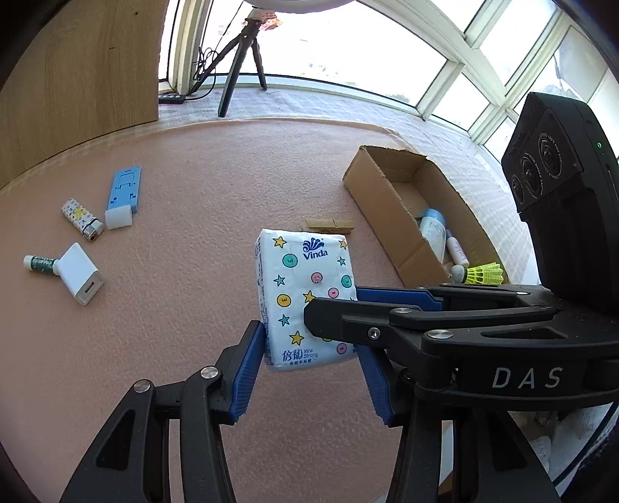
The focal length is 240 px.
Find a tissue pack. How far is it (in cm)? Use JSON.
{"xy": [300, 267], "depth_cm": 11.8}
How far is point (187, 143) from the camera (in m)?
0.271
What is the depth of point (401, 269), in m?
0.264
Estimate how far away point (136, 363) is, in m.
0.139
